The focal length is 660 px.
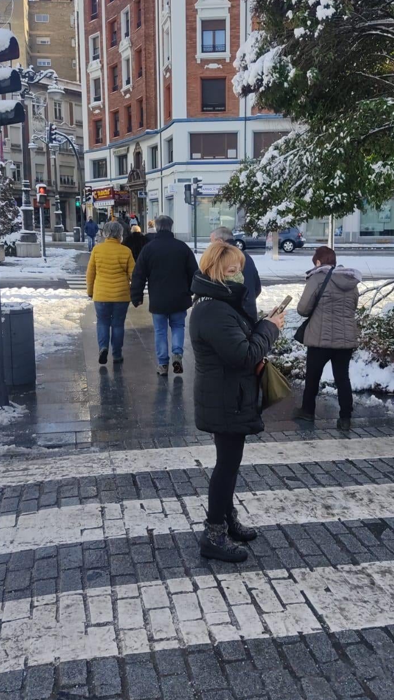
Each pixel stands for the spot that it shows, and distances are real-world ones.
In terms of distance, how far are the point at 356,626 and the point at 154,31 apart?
4441 centimetres

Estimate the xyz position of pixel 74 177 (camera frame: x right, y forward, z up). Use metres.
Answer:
(-14.41, 76.99, 20.34)

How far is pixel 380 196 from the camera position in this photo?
22.9 ft

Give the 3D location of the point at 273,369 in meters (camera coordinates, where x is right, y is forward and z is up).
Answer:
(0.43, 3.69, -0.11)

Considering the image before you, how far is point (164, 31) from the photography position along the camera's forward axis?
39.0 m

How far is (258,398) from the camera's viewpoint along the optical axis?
12.0ft

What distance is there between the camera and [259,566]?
3.70 m

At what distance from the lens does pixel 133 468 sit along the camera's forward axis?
519 cm

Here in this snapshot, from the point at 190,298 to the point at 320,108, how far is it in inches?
109

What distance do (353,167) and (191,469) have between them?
145 inches

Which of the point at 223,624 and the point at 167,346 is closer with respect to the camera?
the point at 223,624

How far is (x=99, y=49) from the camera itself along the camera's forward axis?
49.7 m

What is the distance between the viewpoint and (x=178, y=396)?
23.9 ft

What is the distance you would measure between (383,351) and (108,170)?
45.1 meters

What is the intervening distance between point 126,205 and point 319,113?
4121 centimetres

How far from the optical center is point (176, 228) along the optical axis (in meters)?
37.6

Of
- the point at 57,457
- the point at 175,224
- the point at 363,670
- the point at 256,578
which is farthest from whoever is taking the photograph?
the point at 175,224

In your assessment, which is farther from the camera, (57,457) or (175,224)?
(175,224)

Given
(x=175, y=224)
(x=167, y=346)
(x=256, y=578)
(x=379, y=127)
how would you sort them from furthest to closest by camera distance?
(x=175, y=224), (x=167, y=346), (x=379, y=127), (x=256, y=578)

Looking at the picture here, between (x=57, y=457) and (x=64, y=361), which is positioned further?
(x=64, y=361)

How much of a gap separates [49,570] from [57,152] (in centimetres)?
7300

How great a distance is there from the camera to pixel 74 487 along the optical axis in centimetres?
483

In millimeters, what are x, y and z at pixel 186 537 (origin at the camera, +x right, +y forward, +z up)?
(-65, 4041, -1142)
